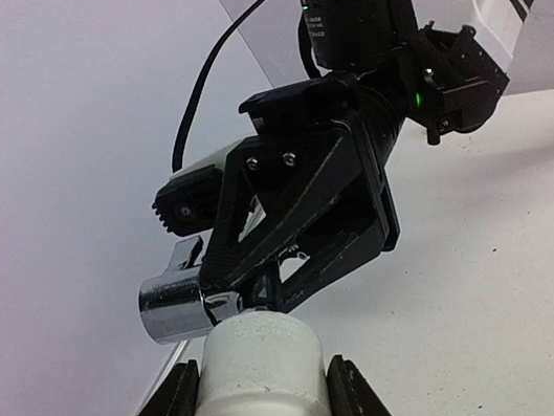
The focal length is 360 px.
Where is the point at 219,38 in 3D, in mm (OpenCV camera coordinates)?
(-129, -384, 738)

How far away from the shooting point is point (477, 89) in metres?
0.207

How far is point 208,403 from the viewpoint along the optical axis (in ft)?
0.256

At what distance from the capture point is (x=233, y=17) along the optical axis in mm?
768

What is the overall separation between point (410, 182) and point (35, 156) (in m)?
0.601

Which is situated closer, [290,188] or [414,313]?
[290,188]

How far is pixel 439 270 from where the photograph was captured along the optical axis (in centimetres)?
44.0

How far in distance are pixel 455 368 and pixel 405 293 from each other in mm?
127

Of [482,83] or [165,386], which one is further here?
[482,83]

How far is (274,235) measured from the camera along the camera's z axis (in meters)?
0.135

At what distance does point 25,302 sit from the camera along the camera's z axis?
0.407 metres

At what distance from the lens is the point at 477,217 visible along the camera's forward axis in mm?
462

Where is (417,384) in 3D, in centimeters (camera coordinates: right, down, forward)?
(15.8, 19.8, 34.8)

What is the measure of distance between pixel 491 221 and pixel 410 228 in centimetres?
12.6

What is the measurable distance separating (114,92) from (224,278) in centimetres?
52.8

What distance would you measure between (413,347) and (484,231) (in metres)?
0.191

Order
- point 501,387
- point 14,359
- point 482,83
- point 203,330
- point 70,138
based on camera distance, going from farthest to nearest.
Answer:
point 70,138 → point 14,359 → point 501,387 → point 482,83 → point 203,330

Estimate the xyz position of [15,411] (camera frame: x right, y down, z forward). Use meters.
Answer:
(-0.378, 0.302, 0.364)

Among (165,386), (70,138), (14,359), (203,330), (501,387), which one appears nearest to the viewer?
(165,386)

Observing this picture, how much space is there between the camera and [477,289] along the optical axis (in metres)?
0.389

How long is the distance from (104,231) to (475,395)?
553 millimetres

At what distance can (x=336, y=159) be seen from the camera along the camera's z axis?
0.144m
